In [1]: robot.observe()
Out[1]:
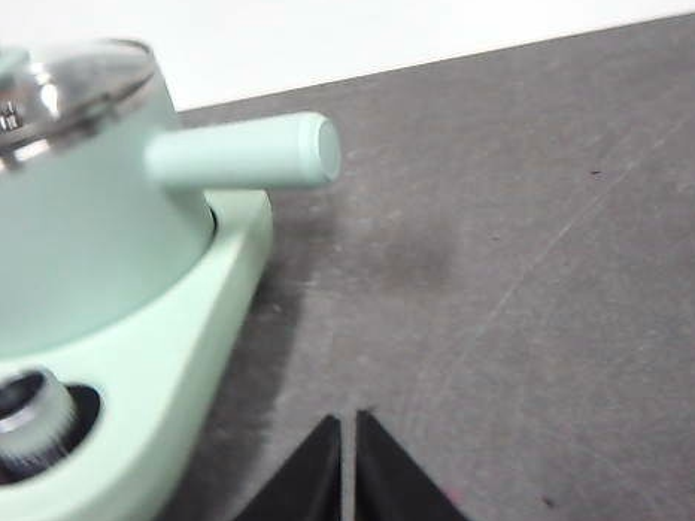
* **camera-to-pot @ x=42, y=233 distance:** 11 inches
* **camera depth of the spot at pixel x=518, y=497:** 10 inches
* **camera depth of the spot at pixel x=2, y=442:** 9 inches
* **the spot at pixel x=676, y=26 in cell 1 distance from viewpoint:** 24 inches
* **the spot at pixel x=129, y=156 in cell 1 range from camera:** 11 inches
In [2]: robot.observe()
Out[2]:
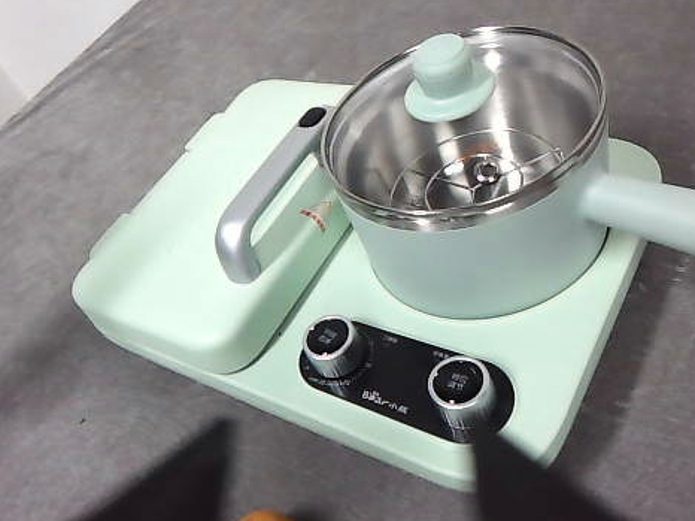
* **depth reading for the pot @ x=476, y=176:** 15 inches
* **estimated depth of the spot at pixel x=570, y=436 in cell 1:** 10 inches
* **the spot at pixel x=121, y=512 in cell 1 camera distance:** 9 inches
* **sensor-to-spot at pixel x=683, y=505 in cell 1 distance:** 9 inches
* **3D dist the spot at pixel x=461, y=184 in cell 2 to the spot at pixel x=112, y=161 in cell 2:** 20 inches
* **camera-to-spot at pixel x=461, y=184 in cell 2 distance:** 15 inches
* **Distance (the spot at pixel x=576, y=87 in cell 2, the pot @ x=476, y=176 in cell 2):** 3 inches
